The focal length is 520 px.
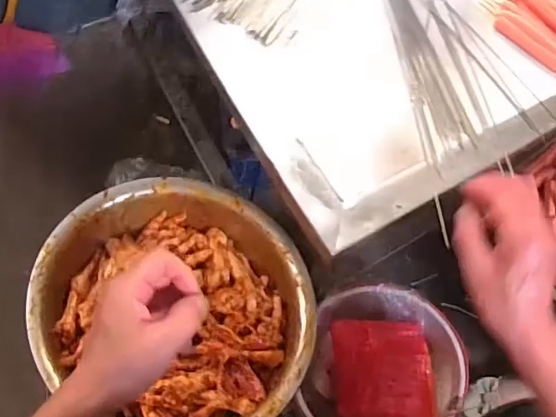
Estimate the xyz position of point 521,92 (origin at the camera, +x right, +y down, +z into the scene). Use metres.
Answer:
(0.288, -0.139, 0.553)

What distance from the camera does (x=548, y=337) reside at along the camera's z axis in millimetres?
336

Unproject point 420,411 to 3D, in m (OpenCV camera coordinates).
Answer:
(0.186, 0.288, 0.663)

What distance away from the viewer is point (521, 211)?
357mm

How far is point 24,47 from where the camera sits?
970 mm

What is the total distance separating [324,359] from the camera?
689 mm

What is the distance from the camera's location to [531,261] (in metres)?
0.348

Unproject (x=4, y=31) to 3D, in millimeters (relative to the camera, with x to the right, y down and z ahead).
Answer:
(-610, -350, 950)

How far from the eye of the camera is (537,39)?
0.588m

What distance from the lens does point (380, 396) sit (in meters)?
0.637

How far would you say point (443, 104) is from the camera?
53.0 cm

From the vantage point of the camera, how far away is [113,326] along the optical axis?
0.335m

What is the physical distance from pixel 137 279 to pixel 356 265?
488 millimetres

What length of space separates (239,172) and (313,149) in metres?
0.380
